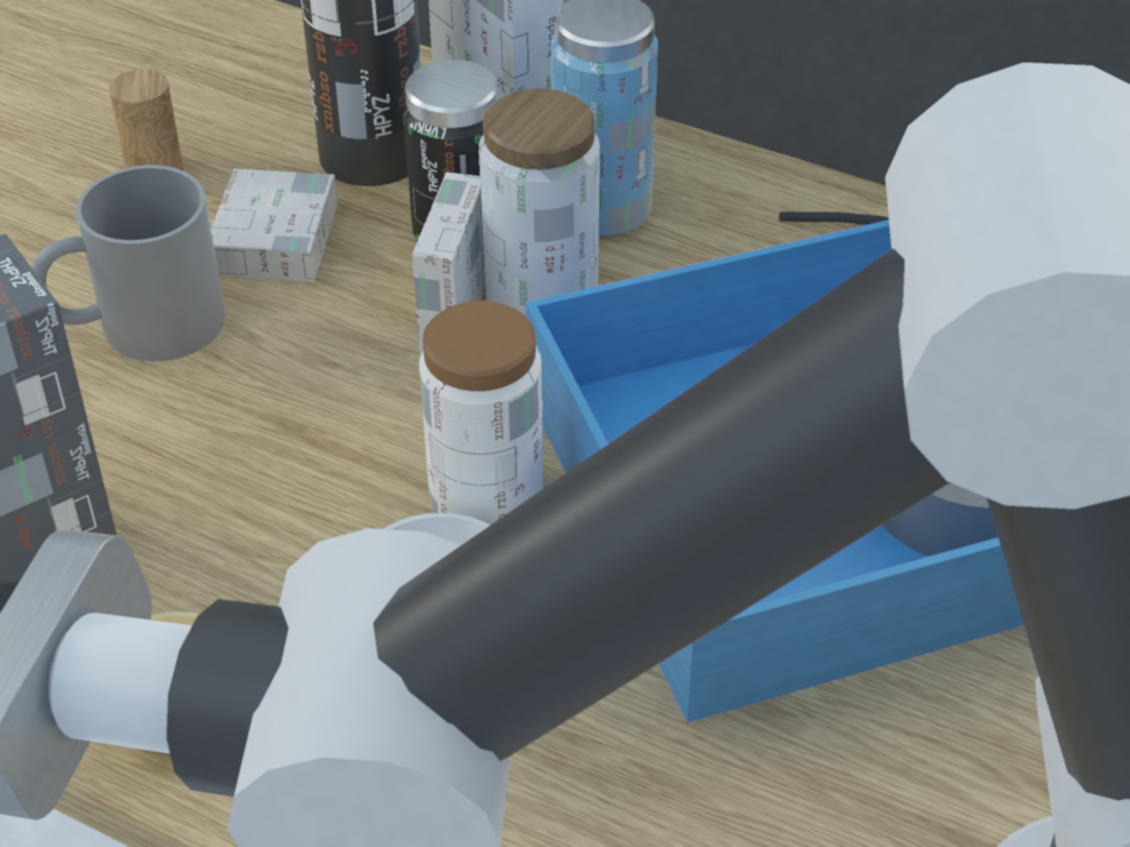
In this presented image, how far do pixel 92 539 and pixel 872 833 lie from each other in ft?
1.345

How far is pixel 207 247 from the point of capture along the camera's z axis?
1131 mm

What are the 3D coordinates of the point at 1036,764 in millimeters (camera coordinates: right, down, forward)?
(238, 172, 938)

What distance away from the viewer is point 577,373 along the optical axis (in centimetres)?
112.7

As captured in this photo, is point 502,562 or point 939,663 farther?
point 939,663

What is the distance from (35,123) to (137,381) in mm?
298

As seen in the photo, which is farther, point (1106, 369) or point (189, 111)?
point (189, 111)

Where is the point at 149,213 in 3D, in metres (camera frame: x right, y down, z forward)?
(-0.261, -0.132, 1.167)

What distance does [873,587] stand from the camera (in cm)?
93.1

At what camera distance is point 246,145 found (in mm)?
1319

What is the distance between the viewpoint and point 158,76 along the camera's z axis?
1253mm

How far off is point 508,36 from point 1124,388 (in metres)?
0.749

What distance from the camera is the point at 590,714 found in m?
0.961

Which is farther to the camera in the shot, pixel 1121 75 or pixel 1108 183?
pixel 1121 75

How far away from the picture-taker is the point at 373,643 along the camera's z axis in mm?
652

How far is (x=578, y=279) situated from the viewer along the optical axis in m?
1.151

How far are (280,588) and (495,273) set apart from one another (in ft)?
0.831
